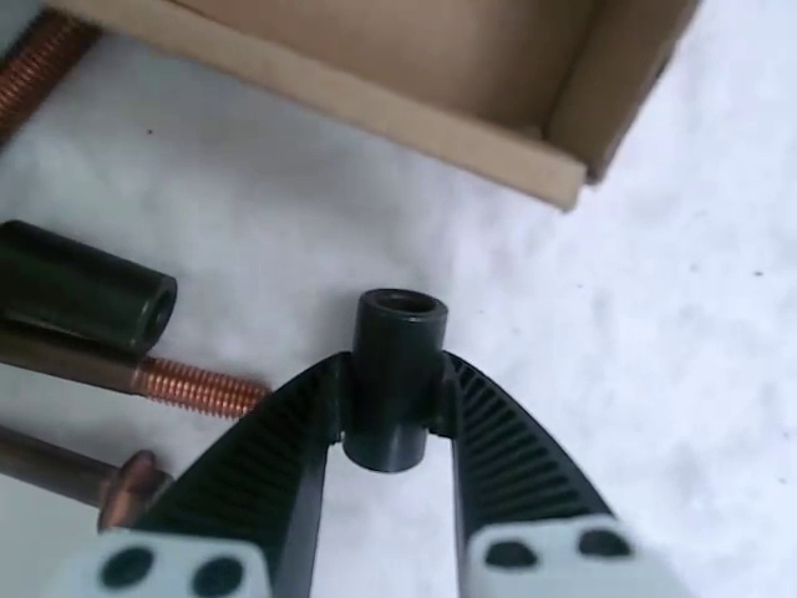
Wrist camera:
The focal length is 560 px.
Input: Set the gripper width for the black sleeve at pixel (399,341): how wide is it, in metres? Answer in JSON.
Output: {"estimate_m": 0.019}
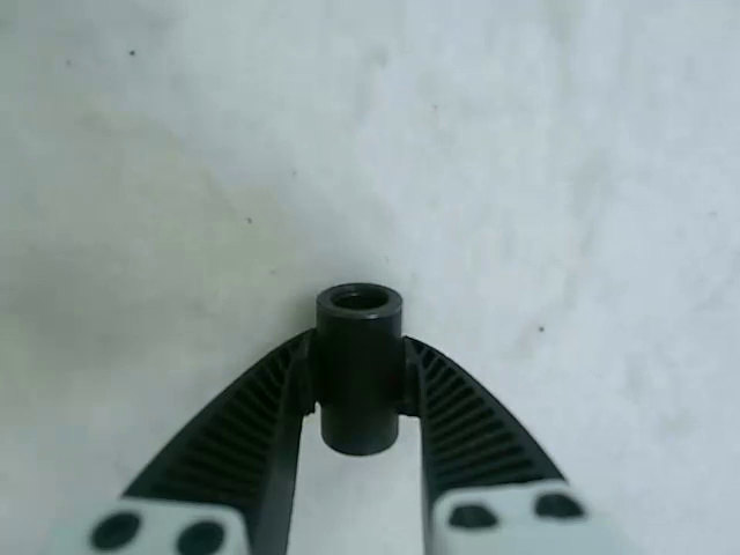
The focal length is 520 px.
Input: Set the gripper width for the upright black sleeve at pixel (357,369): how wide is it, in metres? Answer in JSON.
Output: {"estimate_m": 0.022}
